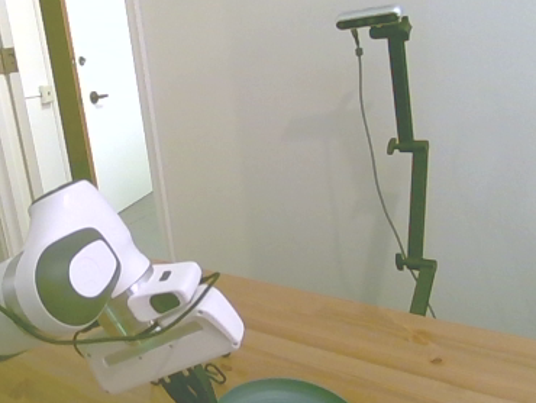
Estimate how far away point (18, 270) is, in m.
0.54
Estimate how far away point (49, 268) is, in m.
0.53
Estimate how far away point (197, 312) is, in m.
0.62
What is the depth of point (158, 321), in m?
0.64
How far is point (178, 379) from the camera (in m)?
0.68
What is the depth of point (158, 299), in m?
0.61
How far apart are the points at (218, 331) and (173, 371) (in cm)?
9.1
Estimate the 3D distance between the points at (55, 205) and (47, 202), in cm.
1.1
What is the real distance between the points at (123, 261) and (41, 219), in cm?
10.0
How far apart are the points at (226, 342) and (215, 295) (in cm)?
5.3
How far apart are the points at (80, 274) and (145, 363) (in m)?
0.19
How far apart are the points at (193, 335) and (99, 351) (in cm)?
12.3
